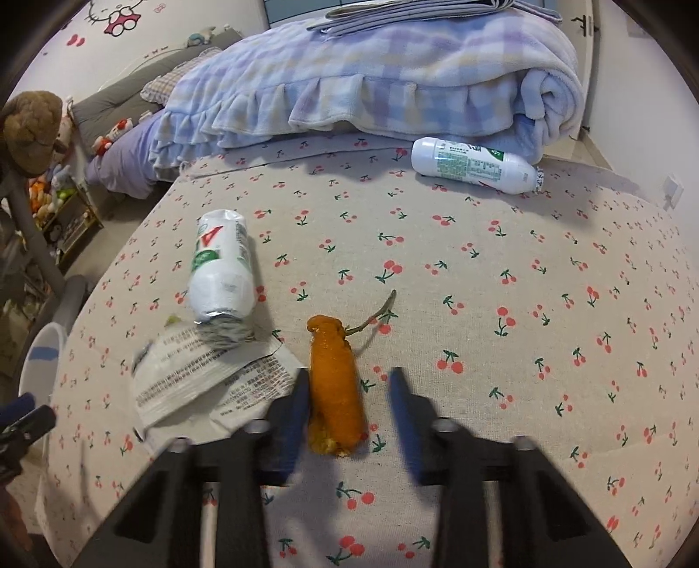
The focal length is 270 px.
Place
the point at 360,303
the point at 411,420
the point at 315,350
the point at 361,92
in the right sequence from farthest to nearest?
the point at 361,92 → the point at 360,303 → the point at 315,350 → the point at 411,420

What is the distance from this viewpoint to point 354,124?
7.96 inches

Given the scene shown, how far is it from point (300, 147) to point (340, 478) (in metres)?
0.311

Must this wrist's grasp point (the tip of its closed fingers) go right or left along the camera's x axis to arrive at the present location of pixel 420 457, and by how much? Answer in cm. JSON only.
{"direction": "right", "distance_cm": 1.9}

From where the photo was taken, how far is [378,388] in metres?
0.127

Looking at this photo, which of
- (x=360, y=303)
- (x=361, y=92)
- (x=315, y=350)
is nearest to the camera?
(x=315, y=350)

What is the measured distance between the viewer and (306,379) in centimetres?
11.1

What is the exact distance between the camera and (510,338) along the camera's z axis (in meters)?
0.130

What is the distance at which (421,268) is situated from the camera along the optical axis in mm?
164

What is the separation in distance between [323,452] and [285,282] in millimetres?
107

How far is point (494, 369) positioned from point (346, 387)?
0.077m

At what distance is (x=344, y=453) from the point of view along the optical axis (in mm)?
109

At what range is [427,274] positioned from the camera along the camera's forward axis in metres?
0.161

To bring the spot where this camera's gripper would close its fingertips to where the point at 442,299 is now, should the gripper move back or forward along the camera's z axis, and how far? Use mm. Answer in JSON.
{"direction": "forward", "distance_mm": 20}

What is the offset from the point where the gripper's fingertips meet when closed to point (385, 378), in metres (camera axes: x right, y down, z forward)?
(0.016, -0.001, 0.000)

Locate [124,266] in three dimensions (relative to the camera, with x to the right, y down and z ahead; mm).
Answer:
(-252, -45, 217)

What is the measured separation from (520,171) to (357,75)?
6.41 inches

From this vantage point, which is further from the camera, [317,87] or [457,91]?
[317,87]

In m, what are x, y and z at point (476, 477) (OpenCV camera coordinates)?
(0.032, 0.044, 0.054)

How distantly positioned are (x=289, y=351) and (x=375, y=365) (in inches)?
1.85

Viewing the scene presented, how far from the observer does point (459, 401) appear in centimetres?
11.8

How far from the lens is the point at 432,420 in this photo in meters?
0.083

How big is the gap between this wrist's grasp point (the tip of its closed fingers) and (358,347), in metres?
0.019

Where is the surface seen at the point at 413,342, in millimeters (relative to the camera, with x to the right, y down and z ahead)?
(32, 18, 138)

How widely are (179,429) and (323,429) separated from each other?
0.301ft

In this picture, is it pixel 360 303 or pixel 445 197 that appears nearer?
pixel 360 303

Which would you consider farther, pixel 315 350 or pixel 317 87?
pixel 317 87
